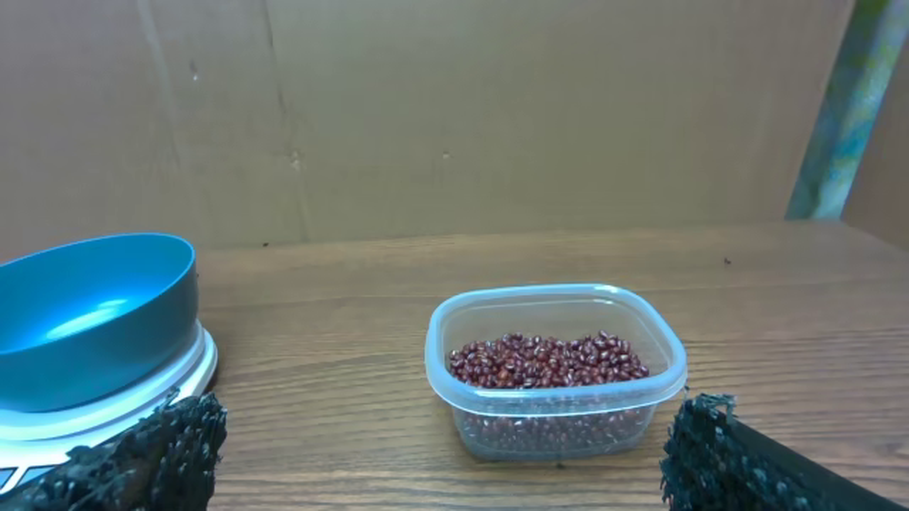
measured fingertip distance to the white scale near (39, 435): 34 centimeters
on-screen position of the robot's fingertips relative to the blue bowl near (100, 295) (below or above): below
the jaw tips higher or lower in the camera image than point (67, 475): higher
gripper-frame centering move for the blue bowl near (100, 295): left: 31 centimeters, then down: 13 centimeters
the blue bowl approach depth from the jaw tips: 27 centimeters
